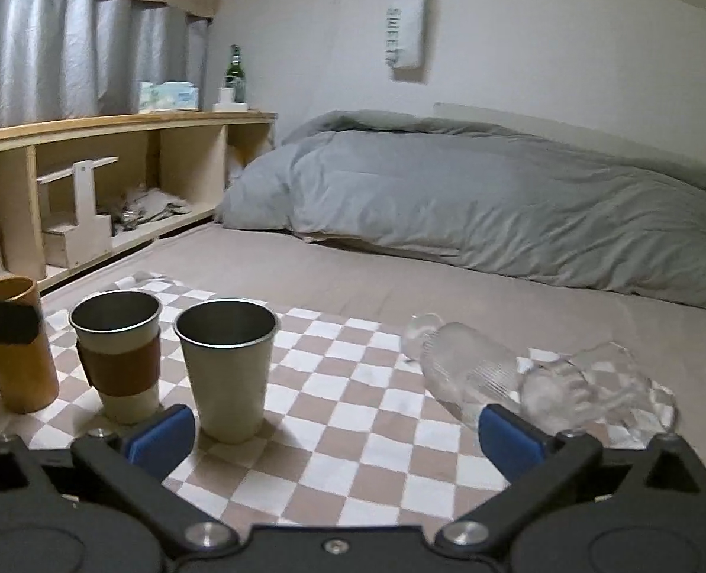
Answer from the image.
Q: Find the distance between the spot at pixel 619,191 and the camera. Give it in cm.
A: 109.0
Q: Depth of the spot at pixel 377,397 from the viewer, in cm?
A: 42.9
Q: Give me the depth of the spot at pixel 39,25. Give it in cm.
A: 73.5
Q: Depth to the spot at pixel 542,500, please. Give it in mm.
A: 63
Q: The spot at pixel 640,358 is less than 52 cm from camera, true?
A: Nope
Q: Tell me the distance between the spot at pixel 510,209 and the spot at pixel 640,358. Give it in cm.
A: 52.3
